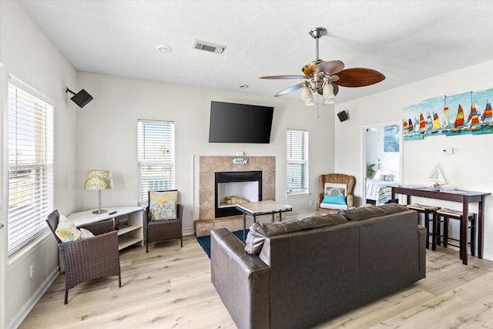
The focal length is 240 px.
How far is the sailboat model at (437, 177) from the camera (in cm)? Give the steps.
Opposite edges: (435, 163), (445, 185)
Real size ≈ 35.4 cm
Size in pixels = √((445 − 435)² + (185 − 163)²) = 24 px
Distance = focal length × real size / size in pixels = 240 × 35.4 / 24 = 354.0 cm
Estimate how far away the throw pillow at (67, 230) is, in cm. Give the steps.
Opposite edges: (62, 214), (62, 242)
Real size ≈ 27.6 cm
Size in pixels = 242 − 214 = 28 px
Distance = focal length × real size / size in pixels = 240 × 27.6 / 28 = 236.6 cm
